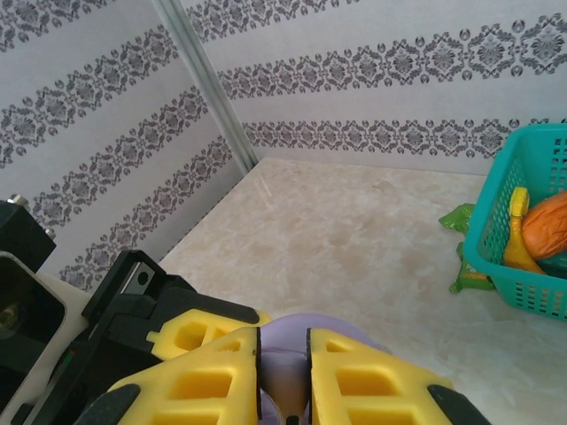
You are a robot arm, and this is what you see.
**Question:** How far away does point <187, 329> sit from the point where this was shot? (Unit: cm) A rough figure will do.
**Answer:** The camera is 13 cm from point <187, 329>.

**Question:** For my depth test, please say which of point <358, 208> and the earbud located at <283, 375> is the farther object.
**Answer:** The farther one is point <358, 208>.

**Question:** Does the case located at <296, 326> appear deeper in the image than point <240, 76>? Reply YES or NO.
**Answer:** NO.

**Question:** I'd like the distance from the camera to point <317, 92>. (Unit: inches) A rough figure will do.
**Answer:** Its depth is about 26 in.

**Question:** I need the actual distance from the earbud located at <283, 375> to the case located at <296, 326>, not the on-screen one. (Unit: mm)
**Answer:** Roughly 16 mm.

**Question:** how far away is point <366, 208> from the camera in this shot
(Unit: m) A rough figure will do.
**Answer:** 0.63 m, roughly.

